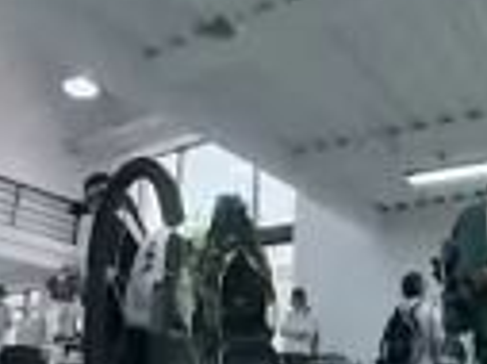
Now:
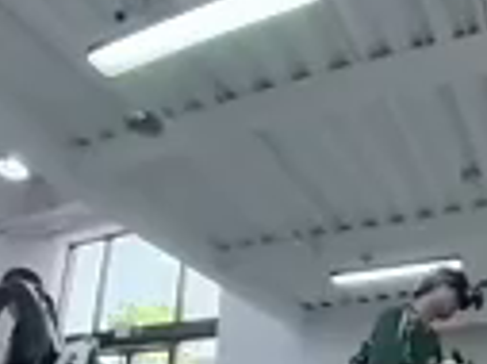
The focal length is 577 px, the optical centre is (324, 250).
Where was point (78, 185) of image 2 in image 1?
[150, 98]
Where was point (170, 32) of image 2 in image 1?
out of view
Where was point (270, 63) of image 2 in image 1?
out of view
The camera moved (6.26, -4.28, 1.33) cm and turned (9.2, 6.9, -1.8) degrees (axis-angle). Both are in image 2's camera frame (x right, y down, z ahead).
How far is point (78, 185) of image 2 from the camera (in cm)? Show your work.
Match in image 1: (150, 98)
Lens distortion: too large to triangulate
Estimated depth ≈ 370.2 cm
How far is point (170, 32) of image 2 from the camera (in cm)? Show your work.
Match in image 1: out of view, so can't triangulate
Estimated depth ≈ 238.8 cm
